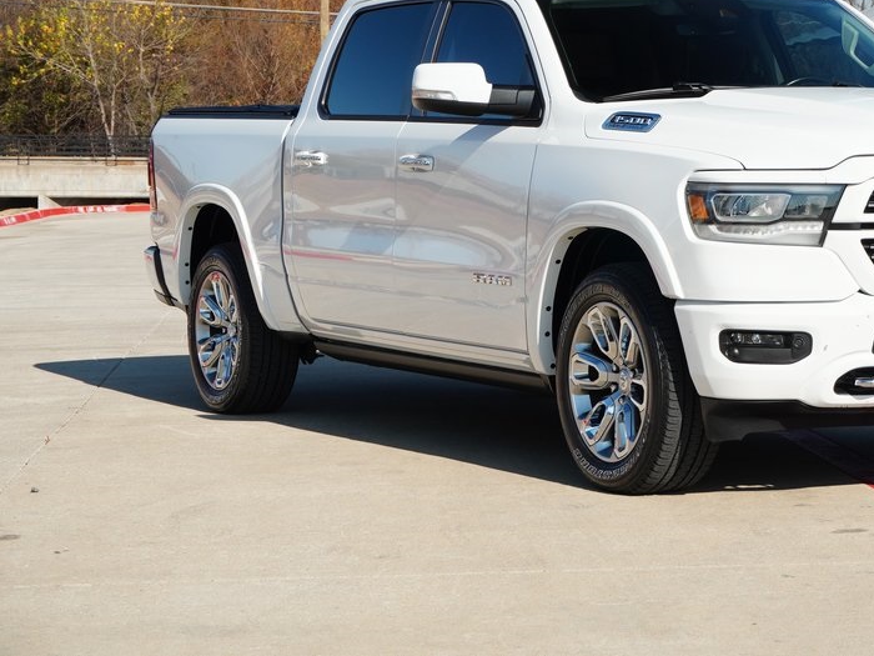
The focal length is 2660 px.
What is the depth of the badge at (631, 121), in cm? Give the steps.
Endpoints: (605, 119), (657, 123)
Actual span ~ 17.7 cm
Span in pixels = sqrt((657 - 605)**2 + (123 - 119)**2) = 52 px
Distance = focal length * actual span / span in pixels = 2660 * 17.7 / 52 = 905.4 cm
